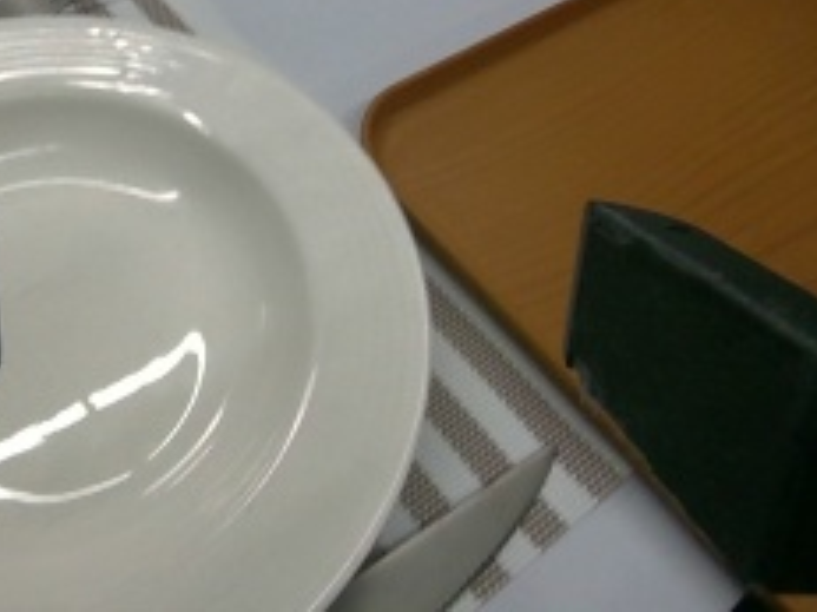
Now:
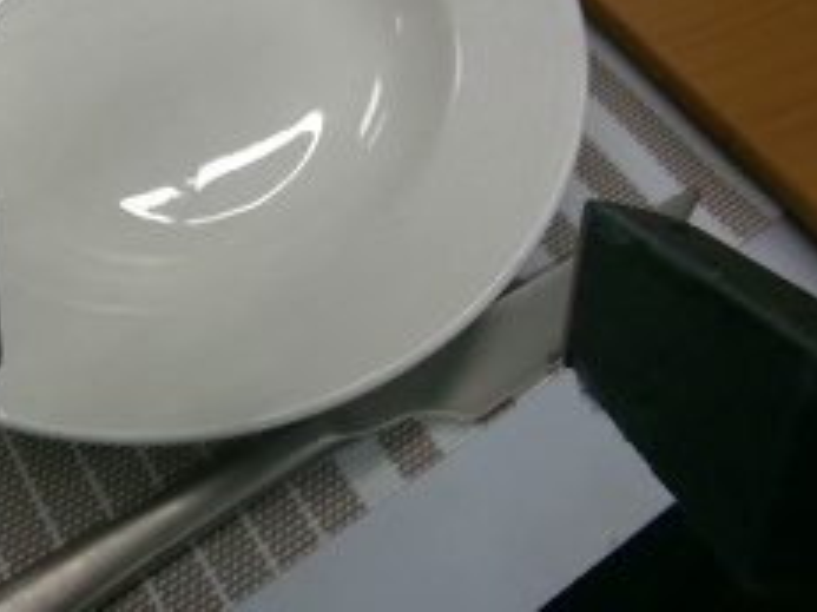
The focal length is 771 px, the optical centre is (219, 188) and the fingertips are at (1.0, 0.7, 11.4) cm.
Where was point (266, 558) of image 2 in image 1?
out of view
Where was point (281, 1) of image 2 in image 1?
[159, 260]
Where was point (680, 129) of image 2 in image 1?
[536, 383]
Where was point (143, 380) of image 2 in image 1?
out of view
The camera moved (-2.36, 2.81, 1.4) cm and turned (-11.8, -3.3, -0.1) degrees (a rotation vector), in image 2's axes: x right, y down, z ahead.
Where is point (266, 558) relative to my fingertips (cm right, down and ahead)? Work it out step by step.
Match in image 1: out of view, so can't triangulate
Depth ≈ 17.3 cm
Right of the camera = (x − centre x) × depth ÷ focal length = (266 − 219) × 17.3 ÷ 771 = 1.1 cm
Down from the camera = (y − centre y) × depth ÷ focal length = (558 − 188) × 17.3 ÷ 771 = 8.3 cm
From the fingertips = (right, down, depth) − fingertips = (1.1, 8.3, 17.3) − (1.0, 0.7, 11.4) = (0.1, 7.6, 5.9) cm
Between the fingers? no
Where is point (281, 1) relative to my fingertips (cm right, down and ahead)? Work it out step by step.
Match in image 1: (159, 260)
Lens distortion: small
Without the rotation = (159, 260) rotated by (11.8, 3.3, 0.1) degrees = (204, 101)
Shift in y = 101 − 1 = 100 px
Pixels from centre = 101 − 188 = -87 px
Depth = (focal length × move down − pixels from centre × move ahead) ÷ shift = (771 × 2.81 − (-87) × 1.4) ÷ 100 = (2166.51 − (-121.8)) ÷ 100 = 2288.31 ÷ 100 = 22.9 cm
Right of the camera = (x − centre x) × depth ÷ focal length = (281 − 219) × 22.9 ÷ 771 = 1.8 cm
Down from the camera = (y − centre y) × depth ÷ focal length = (1 − 188) × 22.9 ÷ 771 = -5.6 cm
From the fingertips = (right, down, depth) − fingertips = (1.8, -5.6, 22.9) − (1.0, 0.7, 11.4) = (0.8, -6.3, 11.5) cm
Between the fingers? no
